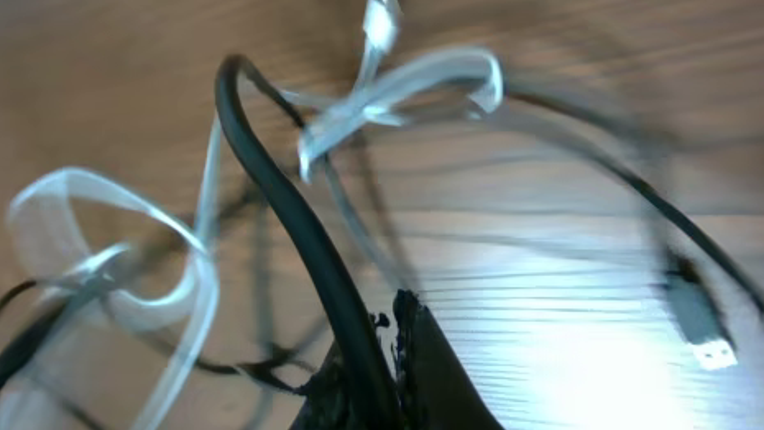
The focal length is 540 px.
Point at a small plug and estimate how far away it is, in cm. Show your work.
Position in the image: (690, 301)
Edges: (674, 266), (722, 369)
Size in pixels = √((722 - 674)² + (369 - 266)²) = 114 px
True size ≈ 4.8 cm
Distance from the camera = focal length × true size / size in pixels = 540 × 4.8 / 114 = 22.7 cm
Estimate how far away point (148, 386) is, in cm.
39.9
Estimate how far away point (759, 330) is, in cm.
21.0
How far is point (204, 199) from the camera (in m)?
0.325
